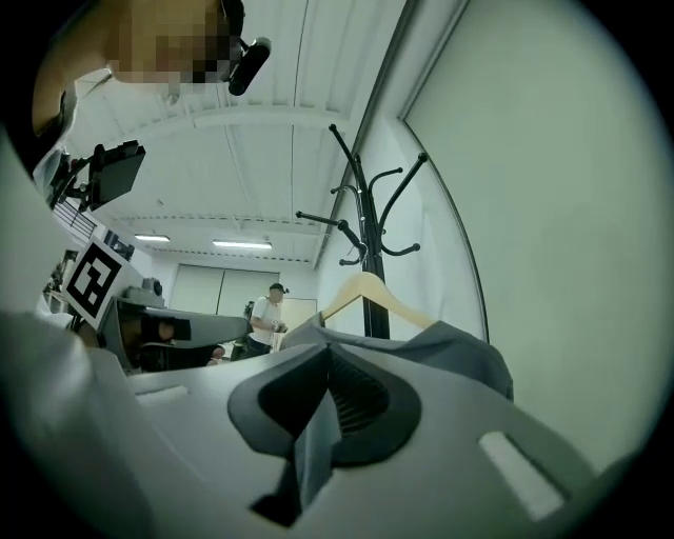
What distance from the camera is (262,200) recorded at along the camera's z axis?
84.85 inches

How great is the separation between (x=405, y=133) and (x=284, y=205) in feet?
6.380

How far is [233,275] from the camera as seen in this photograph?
4.067 metres

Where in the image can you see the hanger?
(369,296)

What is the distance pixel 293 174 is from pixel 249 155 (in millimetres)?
566

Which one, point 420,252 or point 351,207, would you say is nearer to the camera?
point 420,252

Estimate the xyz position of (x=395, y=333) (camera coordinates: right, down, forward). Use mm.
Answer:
(258, 292, 637)

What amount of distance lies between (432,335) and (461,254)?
1.621 feet

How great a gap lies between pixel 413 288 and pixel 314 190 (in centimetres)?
191.2

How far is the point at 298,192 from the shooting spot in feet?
6.722

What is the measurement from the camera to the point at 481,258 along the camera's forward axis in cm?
46.7

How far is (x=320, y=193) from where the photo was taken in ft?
6.815

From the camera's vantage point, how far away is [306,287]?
4.100m

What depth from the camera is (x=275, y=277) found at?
422.6cm

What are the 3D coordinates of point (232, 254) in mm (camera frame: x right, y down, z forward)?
(-2800, -322, 3824)

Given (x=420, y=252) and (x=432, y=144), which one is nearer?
(x=420, y=252)

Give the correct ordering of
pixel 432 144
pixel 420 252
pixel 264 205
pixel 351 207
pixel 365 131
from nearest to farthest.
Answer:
pixel 420 252 < pixel 432 144 < pixel 365 131 < pixel 351 207 < pixel 264 205

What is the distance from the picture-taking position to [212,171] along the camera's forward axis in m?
1.542
